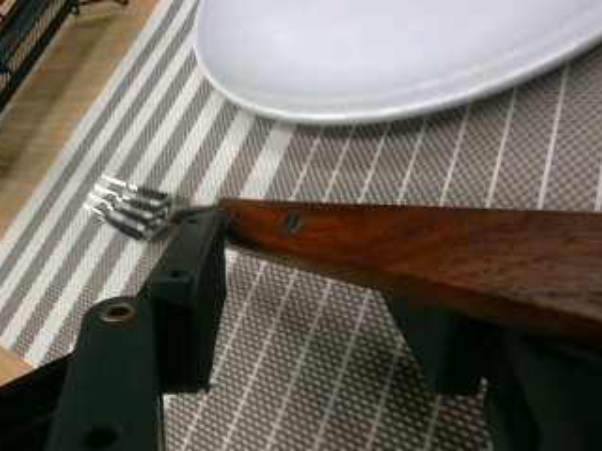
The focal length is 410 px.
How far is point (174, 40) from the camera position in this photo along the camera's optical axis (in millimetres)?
242

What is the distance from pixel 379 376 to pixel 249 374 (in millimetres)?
39

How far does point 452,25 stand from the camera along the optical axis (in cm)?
16.1

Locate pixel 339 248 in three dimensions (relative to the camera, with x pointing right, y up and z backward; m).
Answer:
(0.007, -0.004, -0.078)

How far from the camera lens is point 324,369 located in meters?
0.119

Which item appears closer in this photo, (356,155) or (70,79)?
(356,155)

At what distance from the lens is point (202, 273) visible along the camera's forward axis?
77 millimetres

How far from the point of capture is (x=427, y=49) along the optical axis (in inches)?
6.28

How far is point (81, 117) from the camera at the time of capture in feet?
0.789

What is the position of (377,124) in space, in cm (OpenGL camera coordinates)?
(2.8, 3.7, -15.5)

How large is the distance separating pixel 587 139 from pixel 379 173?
5.9cm

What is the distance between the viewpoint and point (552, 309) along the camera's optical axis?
0.052 meters

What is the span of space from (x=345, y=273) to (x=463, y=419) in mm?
55

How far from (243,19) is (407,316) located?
0.182m

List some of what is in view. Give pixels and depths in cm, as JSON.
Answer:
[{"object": "fork", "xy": [450, 248], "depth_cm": 6.5}]

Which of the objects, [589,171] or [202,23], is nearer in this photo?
[589,171]

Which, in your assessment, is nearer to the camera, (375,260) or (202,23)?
(375,260)

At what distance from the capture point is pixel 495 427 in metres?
0.070
